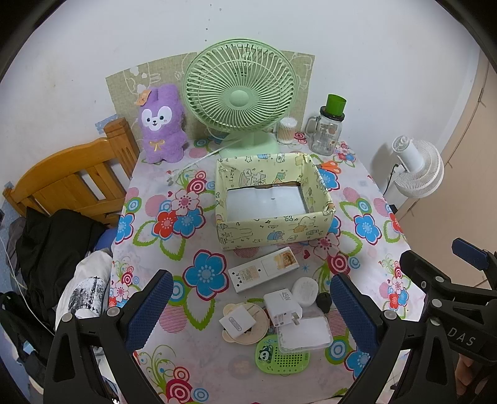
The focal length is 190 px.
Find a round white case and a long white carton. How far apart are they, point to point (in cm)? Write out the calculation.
Round white case: at (306, 291), depth: about 30.1 cm
Long white carton: at (263, 269), depth: about 32.4 cm
Offset in the image plane: about 8.1 cm
Depth offset = 32.4 - 30.1 = 2.3 cm
Distance = sqrt(offset in the image plane^2 + depth offset^2) = sqrt(8.1^2 + 2.3^2) = 8.4 cm
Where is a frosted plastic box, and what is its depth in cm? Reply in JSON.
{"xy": [304, 338], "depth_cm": 23.8}
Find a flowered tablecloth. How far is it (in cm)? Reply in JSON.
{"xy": [199, 348], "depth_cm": 25.8}
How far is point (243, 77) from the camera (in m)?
0.26
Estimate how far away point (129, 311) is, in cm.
6.5
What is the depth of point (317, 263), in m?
0.35
